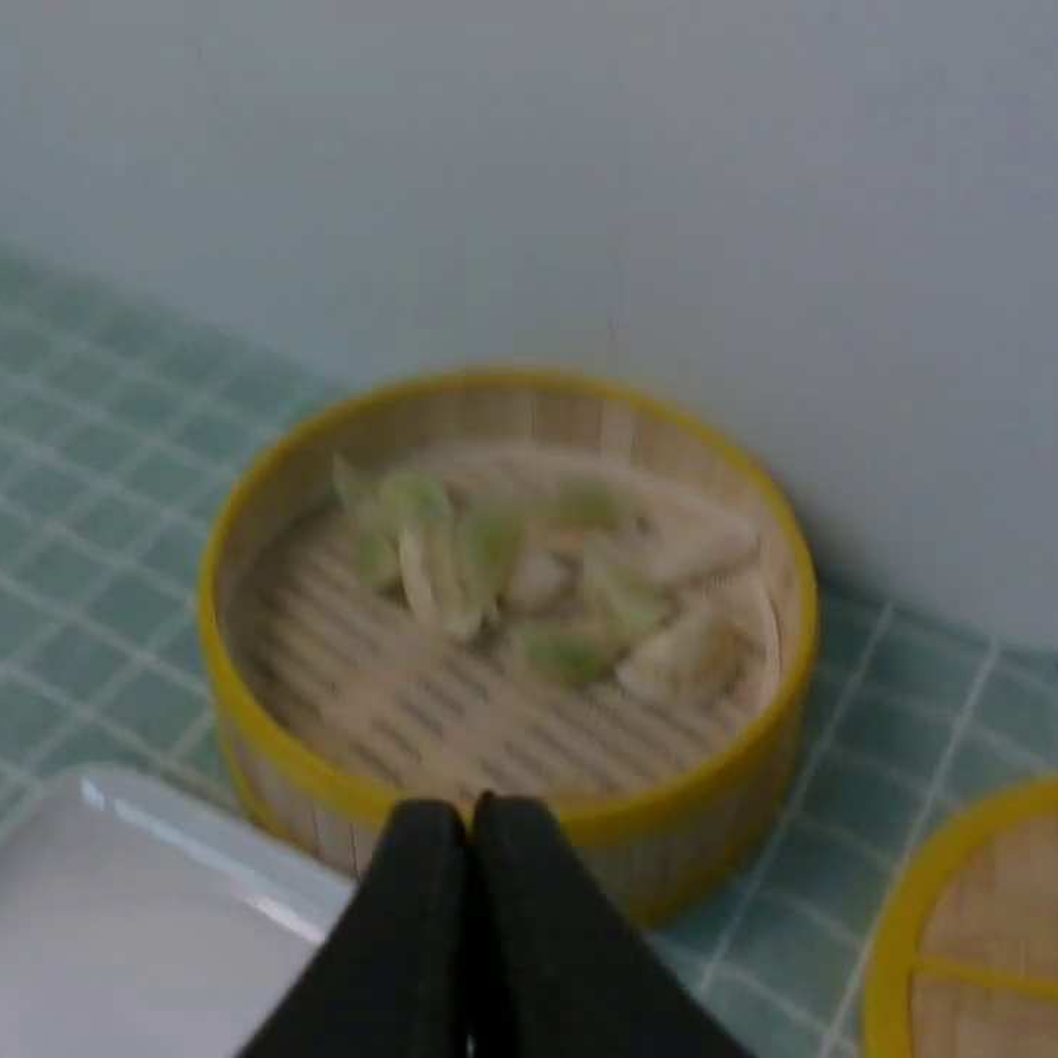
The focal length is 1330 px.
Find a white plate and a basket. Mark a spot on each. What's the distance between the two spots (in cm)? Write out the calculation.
White plate: pixel (118, 945), depth ≈ 51.4 cm
Basket: pixel (372, 714), depth ≈ 56.4 cm
Offset across the image ≈ 12.6 cm
Depth offset = 56.4 − 51.4 = 5.0 cm
Straight-line distance = √(offset across the image² + depth offset²) = √(12.6² + 5.0²) = 13.6 cm
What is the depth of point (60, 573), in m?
0.67
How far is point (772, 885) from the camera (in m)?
0.53
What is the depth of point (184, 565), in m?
0.67
